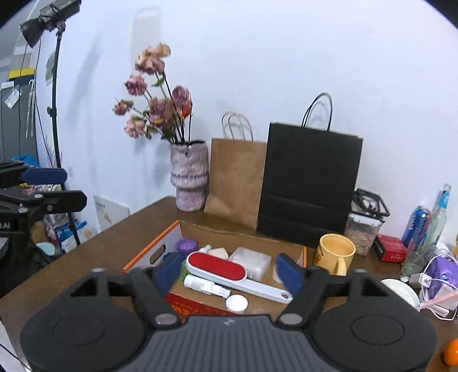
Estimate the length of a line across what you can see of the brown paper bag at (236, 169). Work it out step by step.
Real size ~ 26.2 cm
Edge pixels: (231, 220), (239, 139)
Size in pixels = sqrt((239 - 231)**2 + (220 - 139)**2) = 81 px
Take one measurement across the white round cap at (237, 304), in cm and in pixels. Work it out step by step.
Real size ~ 4.3 cm
Edge pixels: (225, 304), (248, 304)
Size in pixels = 248 - 225 = 23 px
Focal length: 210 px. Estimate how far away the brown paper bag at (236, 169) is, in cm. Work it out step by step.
Distance from the camera = focal length * real size / size in pixels = 210 * 26.2 / 81 = 67.9 cm
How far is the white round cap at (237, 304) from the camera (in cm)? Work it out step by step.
Distance from the camera = focal length * real size / size in pixels = 210 * 4.3 / 23 = 39.3 cm
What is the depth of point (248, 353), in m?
0.04
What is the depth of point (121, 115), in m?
0.68
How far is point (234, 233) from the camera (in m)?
0.52
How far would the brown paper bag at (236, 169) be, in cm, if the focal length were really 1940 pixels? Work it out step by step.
Distance from the camera = focal length * real size / size in pixels = 1940 * 26.2 / 81 = 627.5 cm
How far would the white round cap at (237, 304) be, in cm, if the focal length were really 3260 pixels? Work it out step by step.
Distance from the camera = focal length * real size / size in pixels = 3260 * 4.3 / 23 = 609.5 cm
